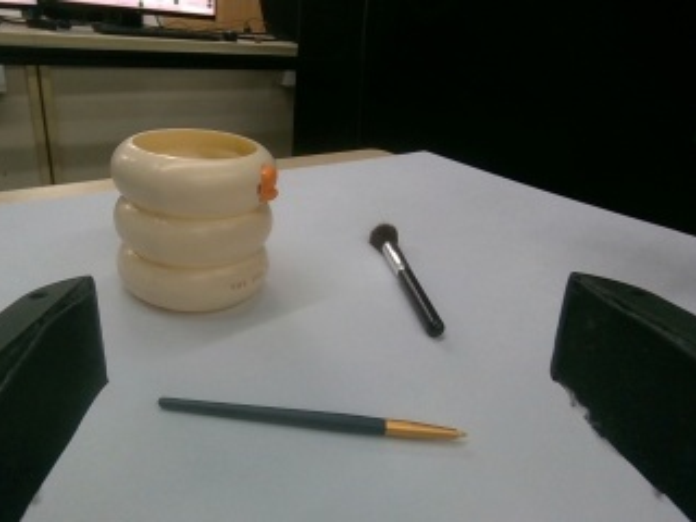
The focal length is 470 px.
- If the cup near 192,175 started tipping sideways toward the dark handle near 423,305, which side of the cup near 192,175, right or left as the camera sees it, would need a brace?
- right
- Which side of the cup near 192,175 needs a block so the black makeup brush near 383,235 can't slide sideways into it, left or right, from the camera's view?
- right
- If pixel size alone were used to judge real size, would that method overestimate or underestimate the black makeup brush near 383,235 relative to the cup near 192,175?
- underestimate
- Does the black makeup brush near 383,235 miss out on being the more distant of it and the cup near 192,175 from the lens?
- no
